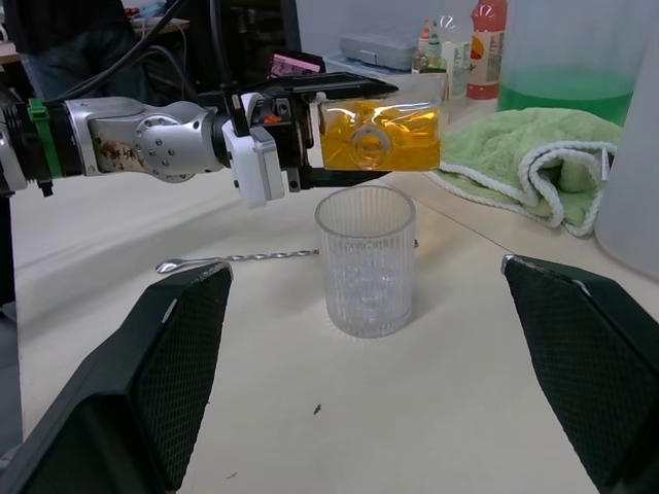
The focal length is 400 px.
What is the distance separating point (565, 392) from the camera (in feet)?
0.255

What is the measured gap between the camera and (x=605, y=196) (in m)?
0.341

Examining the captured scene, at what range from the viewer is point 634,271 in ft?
1.090

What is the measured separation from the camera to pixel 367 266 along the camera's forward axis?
0.261 m

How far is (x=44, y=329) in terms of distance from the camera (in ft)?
1.076

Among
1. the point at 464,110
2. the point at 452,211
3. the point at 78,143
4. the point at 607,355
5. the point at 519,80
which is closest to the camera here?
the point at 607,355

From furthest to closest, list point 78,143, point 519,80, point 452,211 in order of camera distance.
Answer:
point 519,80 → point 452,211 → point 78,143

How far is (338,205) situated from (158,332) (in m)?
0.231

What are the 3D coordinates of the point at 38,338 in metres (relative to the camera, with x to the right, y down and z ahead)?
(-0.235, 0.076, 0.321)

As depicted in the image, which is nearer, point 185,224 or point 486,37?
point 185,224

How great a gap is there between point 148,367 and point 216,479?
206mm

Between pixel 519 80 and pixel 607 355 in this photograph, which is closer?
pixel 607 355

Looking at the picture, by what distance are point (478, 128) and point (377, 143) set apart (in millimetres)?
276

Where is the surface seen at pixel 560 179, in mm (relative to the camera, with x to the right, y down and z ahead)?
(216, -60, 381)

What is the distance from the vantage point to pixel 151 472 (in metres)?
0.063

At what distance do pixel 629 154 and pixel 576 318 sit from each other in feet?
1.003

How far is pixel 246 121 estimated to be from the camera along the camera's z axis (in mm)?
266

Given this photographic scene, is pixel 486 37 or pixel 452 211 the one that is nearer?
pixel 452 211

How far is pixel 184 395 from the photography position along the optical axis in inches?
2.83

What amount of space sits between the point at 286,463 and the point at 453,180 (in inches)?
13.35

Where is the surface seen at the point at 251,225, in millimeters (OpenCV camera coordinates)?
(-84, -19, 428)

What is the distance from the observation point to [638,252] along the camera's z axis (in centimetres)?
32.1
